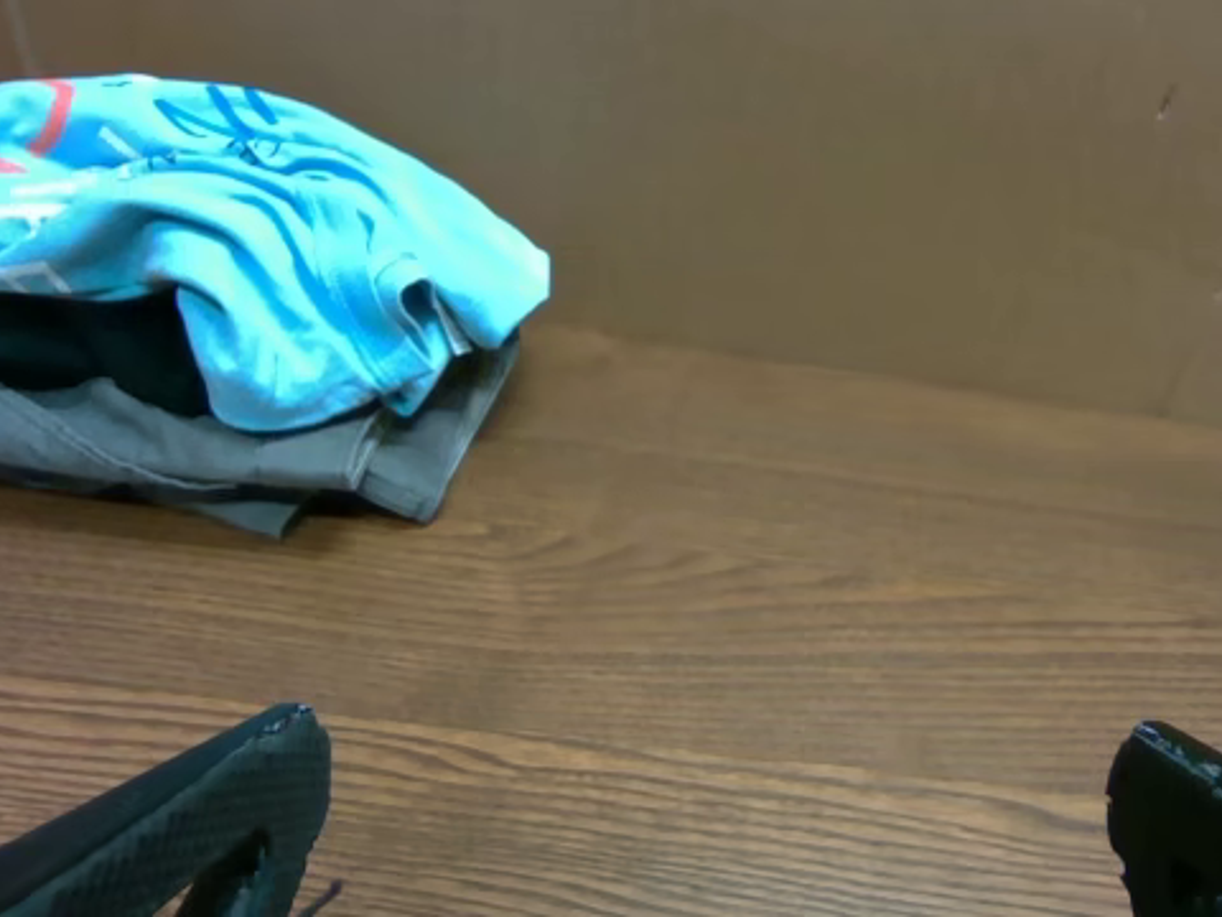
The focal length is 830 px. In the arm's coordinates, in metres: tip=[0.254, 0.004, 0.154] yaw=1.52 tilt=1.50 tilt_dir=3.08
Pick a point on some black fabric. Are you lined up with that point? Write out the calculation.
Black fabric: at (29, 342)
Spot straight below the gripper: below the image
Error right in the image ≈ -0.274 m
Error up in the image ≈ 0.247 m
Image right, in the arm's axes = (cos(yaw), sin(yaw)) = (cos(1.52), sin(1.52)) = (0.051, 0.999)
Image up, in the arm's axes = (-sin(yaw), cos(yaw)) = (-0.999, 0.051)
Move = error right × image right + error up × image up = -0.274 × (0.051, 0.999) + 0.247 × (-0.999, 0.051) = (-0.261, -0.261) m
New position = tip + move = (0.254, 0.004) + (-0.261, -0.261) = (-0.007, -0.257) m
Length of the move = √((-0.261)² + (-0.261)²) = 0.369 m
Lined up (within 0.02 m)? 0.369 ≥ 0.02, so no
